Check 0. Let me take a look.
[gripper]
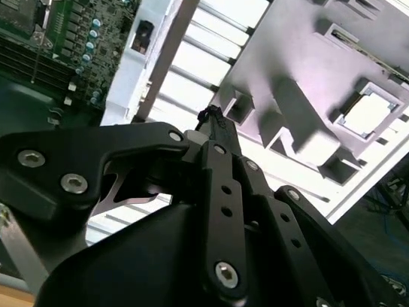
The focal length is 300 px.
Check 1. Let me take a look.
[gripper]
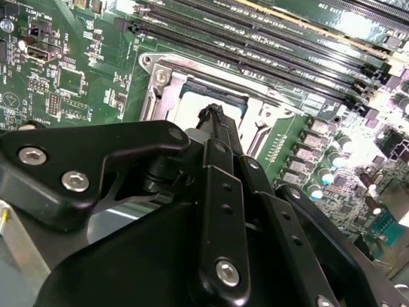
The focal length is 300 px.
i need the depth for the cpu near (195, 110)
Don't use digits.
Nineteen centimetres.
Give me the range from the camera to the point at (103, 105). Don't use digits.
Twenty centimetres.
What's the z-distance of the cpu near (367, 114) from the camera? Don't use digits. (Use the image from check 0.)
Thirty-seven centimetres.
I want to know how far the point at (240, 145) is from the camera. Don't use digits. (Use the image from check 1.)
Fourteen centimetres.
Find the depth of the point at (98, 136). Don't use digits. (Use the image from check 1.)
Nine centimetres.
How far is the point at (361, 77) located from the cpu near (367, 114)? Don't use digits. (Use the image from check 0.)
Five centimetres.
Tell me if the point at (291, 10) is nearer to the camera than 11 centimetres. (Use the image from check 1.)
No.
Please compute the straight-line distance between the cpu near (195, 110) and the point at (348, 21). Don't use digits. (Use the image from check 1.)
Ten centimetres.
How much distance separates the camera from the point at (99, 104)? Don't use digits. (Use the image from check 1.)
Twenty centimetres.
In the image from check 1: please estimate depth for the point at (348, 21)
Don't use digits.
Seventeen centimetres.
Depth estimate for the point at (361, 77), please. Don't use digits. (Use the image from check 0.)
Thirty-six centimetres.
